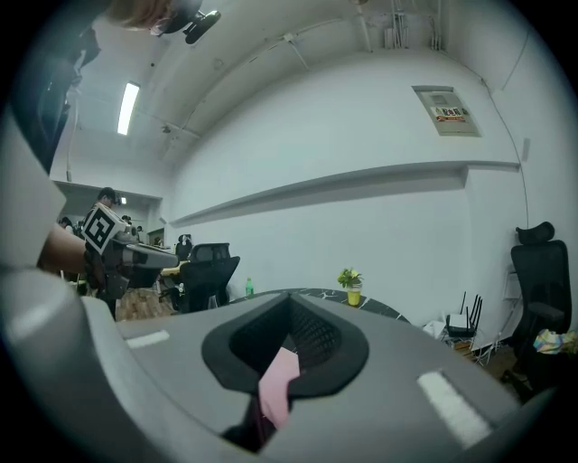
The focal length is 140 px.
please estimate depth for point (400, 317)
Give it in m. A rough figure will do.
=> 0.4
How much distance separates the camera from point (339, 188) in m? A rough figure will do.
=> 1.0
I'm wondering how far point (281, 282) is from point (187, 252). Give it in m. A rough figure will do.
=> 2.0
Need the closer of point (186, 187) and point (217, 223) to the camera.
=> point (217, 223)
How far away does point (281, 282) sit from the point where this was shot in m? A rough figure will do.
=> 1.2
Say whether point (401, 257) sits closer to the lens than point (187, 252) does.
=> Yes.
